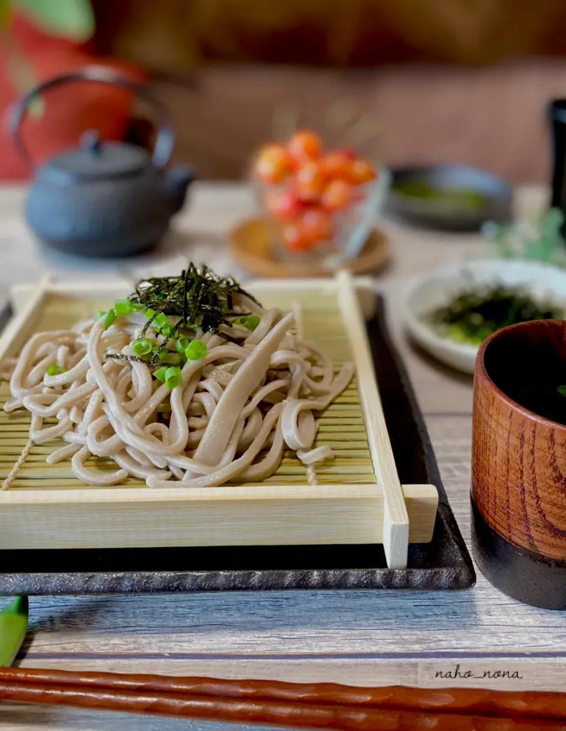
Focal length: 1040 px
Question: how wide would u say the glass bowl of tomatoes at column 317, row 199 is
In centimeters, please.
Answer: about 10.5 cm

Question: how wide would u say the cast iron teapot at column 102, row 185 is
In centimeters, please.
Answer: about 15.9 cm

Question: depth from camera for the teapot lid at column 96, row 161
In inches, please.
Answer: about 33.8 in

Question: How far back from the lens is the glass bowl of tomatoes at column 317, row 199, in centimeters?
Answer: about 86.7 cm

